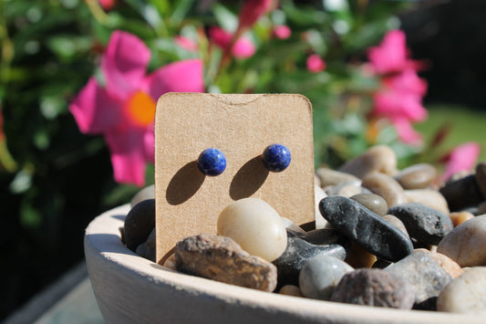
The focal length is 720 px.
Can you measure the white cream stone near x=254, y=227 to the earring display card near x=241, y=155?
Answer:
Close to 2.5 centimeters.
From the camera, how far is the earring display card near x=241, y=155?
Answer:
The earring display card near x=241, y=155 sits about 17.8 centimeters away.
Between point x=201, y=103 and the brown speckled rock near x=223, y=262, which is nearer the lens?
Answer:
The brown speckled rock near x=223, y=262 is in front.
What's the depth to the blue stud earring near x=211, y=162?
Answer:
I'd estimate 16.9 centimeters.
